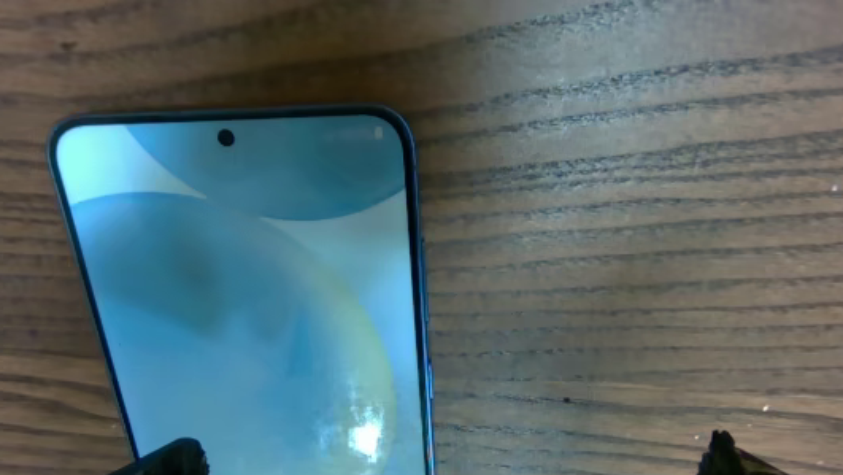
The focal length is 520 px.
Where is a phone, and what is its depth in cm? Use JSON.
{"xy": [243, 221], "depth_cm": 10.9}
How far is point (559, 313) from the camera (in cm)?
12.7
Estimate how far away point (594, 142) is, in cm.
11.5
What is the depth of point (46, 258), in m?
0.120
